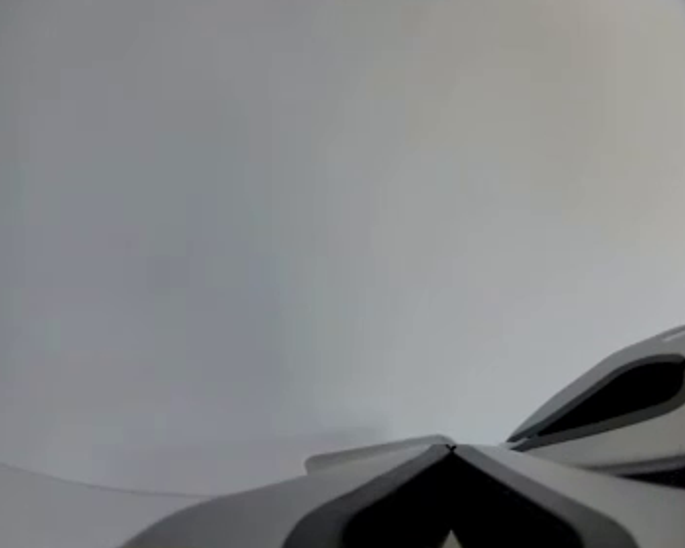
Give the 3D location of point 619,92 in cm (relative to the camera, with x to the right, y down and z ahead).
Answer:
(48.1, -36.3, 34.2)

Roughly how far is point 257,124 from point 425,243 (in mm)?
209

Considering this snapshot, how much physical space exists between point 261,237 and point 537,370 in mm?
382

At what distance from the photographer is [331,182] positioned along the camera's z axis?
295 millimetres

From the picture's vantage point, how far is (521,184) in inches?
12.16

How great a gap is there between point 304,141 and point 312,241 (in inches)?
3.88

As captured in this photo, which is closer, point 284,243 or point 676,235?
point 284,243

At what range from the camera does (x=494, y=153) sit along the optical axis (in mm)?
304

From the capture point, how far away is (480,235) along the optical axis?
31.1cm

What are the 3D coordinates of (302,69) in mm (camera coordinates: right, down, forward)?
(-52, -208, 282)

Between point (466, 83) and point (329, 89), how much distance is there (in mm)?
159

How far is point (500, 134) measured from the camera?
30.2 cm

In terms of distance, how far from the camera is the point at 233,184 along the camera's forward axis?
0.938 feet

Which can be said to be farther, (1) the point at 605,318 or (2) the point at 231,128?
(1) the point at 605,318

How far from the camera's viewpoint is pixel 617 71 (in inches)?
13.44

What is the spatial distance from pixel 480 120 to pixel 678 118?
672 millimetres

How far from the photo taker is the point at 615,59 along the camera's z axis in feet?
1.116

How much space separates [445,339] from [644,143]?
0.576 m

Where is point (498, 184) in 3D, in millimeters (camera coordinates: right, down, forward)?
(177, -110, 307)

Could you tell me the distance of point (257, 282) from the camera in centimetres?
29.5
